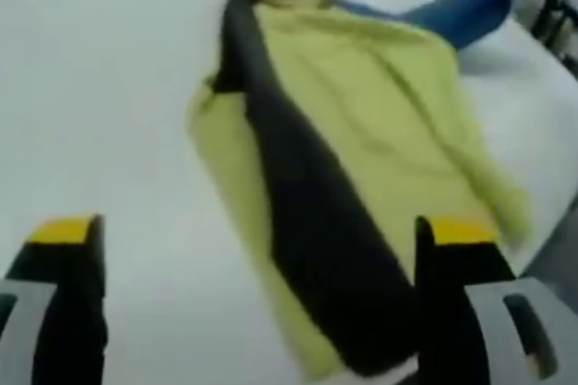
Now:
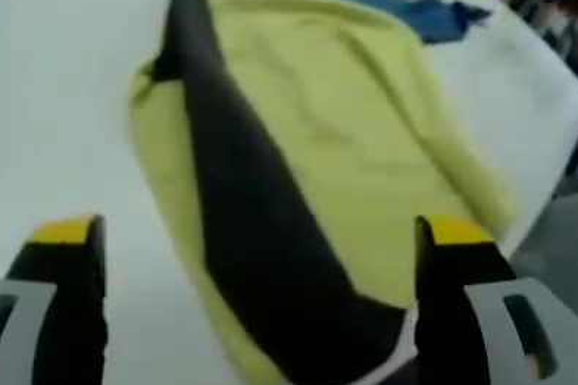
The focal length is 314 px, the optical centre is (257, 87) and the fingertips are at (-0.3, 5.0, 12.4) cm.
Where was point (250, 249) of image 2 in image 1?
[316, 241]
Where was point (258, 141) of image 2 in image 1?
[317, 148]
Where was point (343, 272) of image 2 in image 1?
[394, 263]
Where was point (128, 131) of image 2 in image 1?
[194, 140]
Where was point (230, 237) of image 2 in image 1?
[297, 231]
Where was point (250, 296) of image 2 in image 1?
[314, 285]
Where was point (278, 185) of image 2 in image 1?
[339, 188]
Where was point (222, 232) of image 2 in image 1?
[290, 228]
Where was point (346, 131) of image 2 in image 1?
[385, 141]
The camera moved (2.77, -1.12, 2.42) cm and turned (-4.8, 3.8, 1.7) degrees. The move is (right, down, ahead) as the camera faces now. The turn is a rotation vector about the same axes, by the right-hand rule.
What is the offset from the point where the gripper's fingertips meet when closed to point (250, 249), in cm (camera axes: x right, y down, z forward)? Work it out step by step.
Match in image 1: (316, 241)
Lens distortion: too large to triangulate
Depth ≈ 15.0 cm
Right of the camera ≈ -0.4 cm
Down from the camera ≈ 8.6 cm
From the fingertips = (right, down, depth) - fingertips = (-0.4, 8.6, 15.0) - (-0.3, 5.0, 12.4) = (-0.1, 3.6, 2.6) cm
Is that point where the fingertips would close? no
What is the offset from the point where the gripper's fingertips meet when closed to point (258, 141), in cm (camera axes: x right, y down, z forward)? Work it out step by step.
Match in image 1: (317, 148)
Lens distortion: small
Without the rotation = (317, 148) rotated by (4.8, -3.8, -1.7) degrees = (296, 119)
Shift in x = 296 - 258 = 38 px
Pixels from centre = 296 - 257 = 39 px
Depth = (focal length × move right - pixels from centre × move ahead) / shift = (314 × 2.77 - 39 × 2.42) / 38 = (869.78 - 94.38) / 38 = 775.4 / 38 = 20.4 cm
Right of the camera = (x - centre x) × depth / focal length = (258 - 257) × 20.4 / 314 = 0.1 cm
Down from the camera = (y - centre y) × depth / focal length = (141 - 87) × 20.4 / 314 = 3.5 cm
From the fingertips = (right, down, depth) - fingertips = (0.1, 3.5, 20.4) - (-0.3, 5.0, 12.4) = (0.4, -1.5, 8.0) cm
Is that point where the fingertips would close? no
